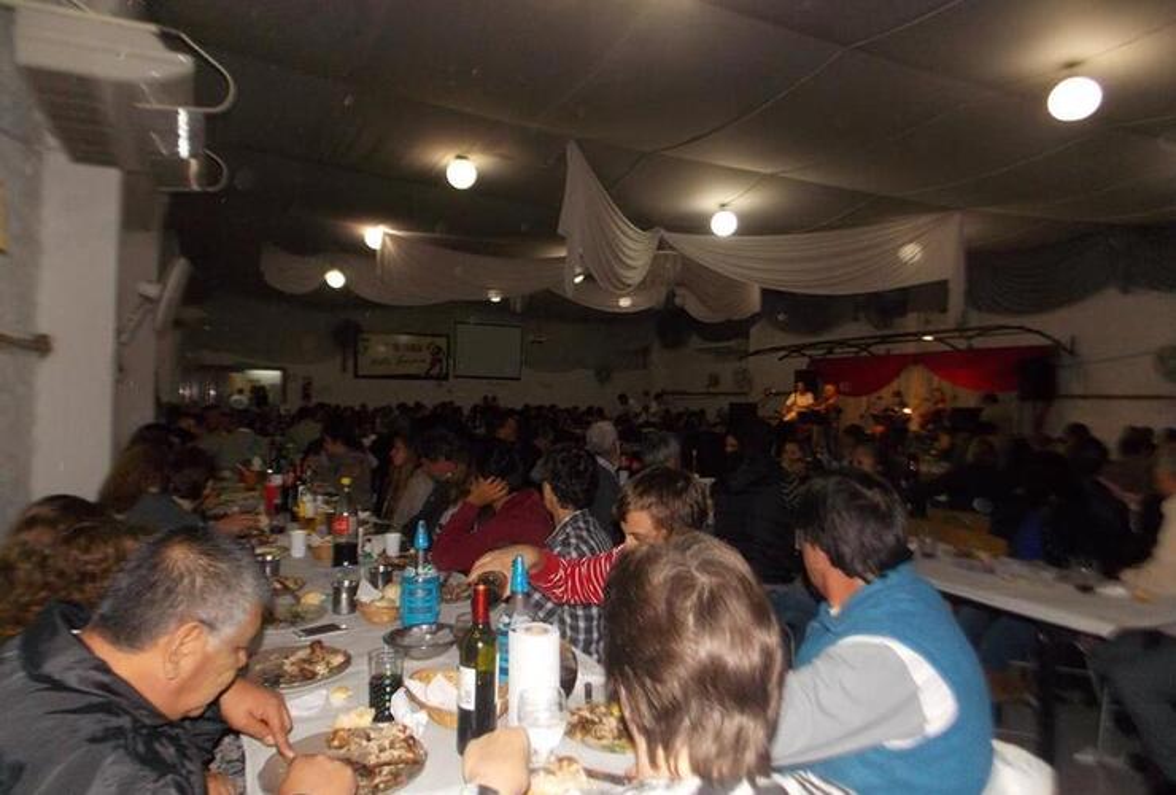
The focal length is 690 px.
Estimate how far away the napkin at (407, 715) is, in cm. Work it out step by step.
Opposite edges: (392, 696), (424, 732)
Physical size ≈ 12.7 cm
Size in pixels = √((424 - 392)² + (732 - 696)²) = 48 px
Depth = focal length · physical size / size in pixels = 690 · 12.7 / 48 = 182.6 cm
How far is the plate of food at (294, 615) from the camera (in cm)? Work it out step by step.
Opposite edges: (270, 613), (326, 613)
Physical size ≈ 22.8 cm
Size in pixels = 326 - 270 = 56 px
Depth = focal length · physical size / size in pixels = 690 · 22.8 / 56 = 280.9 cm
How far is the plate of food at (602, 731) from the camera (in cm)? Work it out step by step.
Opposite edges: (566, 731), (627, 731)
Physical size ≈ 15.7 cm
Size in pixels = 627 - 566 = 61 px
Depth = focal length · physical size / size in pixels = 690 · 15.7 / 61 = 177.6 cm
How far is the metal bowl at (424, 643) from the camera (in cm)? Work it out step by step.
Opposite edges: (385, 645), (456, 638)
Physical size ≈ 24.4 cm
Size in pixels = √((456 - 385)² + (645 - 638)²) = 71 px
Depth = focal length · physical size / size in pixels = 690 · 24.4 / 71 = 237.1 cm
